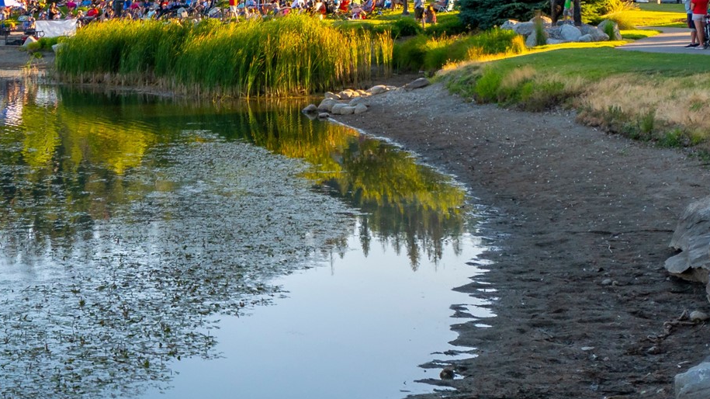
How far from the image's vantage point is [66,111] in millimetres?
29546

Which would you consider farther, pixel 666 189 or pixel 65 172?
pixel 65 172

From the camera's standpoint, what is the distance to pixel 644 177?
14.9m

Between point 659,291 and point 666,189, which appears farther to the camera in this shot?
point 666,189

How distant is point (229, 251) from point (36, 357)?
155 inches

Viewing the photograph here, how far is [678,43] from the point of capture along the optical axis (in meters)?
28.0

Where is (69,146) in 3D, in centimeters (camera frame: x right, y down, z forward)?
(-585, -109, 2252)

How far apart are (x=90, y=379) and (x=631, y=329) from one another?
14.8 ft

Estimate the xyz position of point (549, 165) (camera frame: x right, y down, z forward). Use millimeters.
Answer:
(3019, -523, 16857)

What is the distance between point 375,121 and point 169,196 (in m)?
10.1

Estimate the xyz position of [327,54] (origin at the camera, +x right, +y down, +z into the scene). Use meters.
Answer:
(-0.85, -4.42, 33.44)

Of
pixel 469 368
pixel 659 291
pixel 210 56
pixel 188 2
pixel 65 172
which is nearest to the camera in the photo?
pixel 469 368

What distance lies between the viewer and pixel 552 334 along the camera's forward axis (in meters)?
9.28

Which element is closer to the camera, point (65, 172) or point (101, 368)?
point (101, 368)

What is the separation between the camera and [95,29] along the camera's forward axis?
38.1 m

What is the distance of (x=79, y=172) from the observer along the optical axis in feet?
61.8

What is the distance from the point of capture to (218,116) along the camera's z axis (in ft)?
92.7

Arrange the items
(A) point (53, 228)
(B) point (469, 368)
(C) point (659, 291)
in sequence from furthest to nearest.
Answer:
(A) point (53, 228), (C) point (659, 291), (B) point (469, 368)

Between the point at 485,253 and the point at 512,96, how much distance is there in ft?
36.0

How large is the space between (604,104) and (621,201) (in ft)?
18.4

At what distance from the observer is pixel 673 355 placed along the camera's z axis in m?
8.56

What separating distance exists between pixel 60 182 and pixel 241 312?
8542mm

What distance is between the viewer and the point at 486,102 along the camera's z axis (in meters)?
23.8
